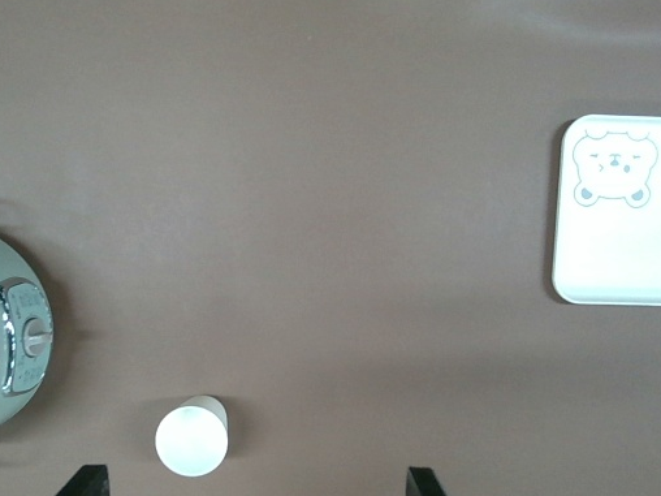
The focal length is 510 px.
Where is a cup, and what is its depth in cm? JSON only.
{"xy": [190, 436], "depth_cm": 52.6}
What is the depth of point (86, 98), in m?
0.583
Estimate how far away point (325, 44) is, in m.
0.581
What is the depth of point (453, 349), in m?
0.615
